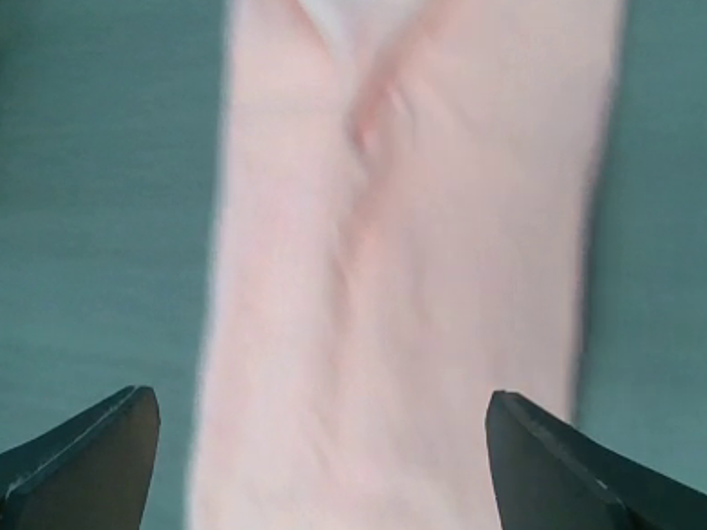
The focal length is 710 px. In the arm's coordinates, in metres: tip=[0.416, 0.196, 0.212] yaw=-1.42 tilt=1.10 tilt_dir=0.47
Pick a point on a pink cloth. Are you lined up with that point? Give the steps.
Pink cloth: pixel (422, 53)
Where the gripper would land if it went straight down: (555, 416)
Gap right in the image ≈ -0.058 m
Gap up in the image ≈ 0.185 m
Image right, in the arm's axes = (cos(yaw), sin(yaw)) = (cos(-1.42), sin(-1.42)) = (0.150, -0.989)
Image up, in the arm's axes = (-sin(yaw), cos(yaw)) = (0.989, 0.150)
Move = gap right * image right + gap up * image up = -0.058 * (0.150, -0.989) + 0.185 * (0.989, 0.150) = (0.174, 0.085) m
Goal = tip + move = (0.416, 0.196) + (0.174, 0.085) = (0.590, 0.281) m
Length of the move = sqrt(0.174^2 + 0.085^2) = 0.194 m
Lined up (within 0.02 m)? 0.194 >= 0.02, so no
